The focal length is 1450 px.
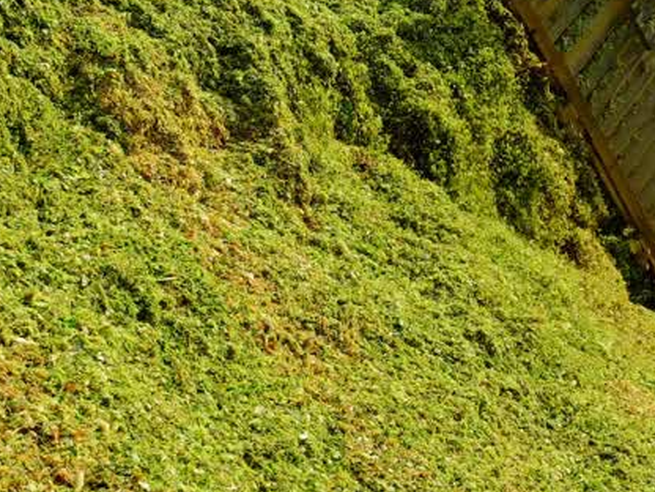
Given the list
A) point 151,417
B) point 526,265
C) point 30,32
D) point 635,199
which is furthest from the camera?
point 635,199

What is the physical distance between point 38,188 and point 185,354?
35.4 inches

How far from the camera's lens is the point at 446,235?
6510mm

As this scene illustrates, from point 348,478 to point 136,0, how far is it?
2756 millimetres

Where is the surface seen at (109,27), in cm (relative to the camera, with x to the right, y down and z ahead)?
(-91, -91, 603)

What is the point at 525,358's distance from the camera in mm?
5837

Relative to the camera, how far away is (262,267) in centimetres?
535

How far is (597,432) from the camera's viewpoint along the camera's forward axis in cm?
556

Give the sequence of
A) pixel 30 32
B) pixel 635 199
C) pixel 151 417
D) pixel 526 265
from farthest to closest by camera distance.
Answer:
pixel 635 199
pixel 526 265
pixel 30 32
pixel 151 417

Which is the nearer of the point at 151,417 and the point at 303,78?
the point at 151,417

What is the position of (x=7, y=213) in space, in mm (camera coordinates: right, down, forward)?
(-1072, -109, 4867)

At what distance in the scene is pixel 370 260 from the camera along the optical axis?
19.6 feet

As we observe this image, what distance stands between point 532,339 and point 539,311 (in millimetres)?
362

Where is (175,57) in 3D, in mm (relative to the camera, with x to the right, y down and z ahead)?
(-648, -804, 6166)

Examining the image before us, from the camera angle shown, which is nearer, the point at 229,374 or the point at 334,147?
the point at 229,374

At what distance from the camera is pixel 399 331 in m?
5.52

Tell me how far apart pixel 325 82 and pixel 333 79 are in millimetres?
59

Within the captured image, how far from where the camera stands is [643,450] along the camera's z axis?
18.3 feet

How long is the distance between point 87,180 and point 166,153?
51 centimetres

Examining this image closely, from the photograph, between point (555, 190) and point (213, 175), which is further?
point (555, 190)

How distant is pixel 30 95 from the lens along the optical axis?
5440 mm

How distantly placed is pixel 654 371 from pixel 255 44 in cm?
231

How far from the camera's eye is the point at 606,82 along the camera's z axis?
7736mm
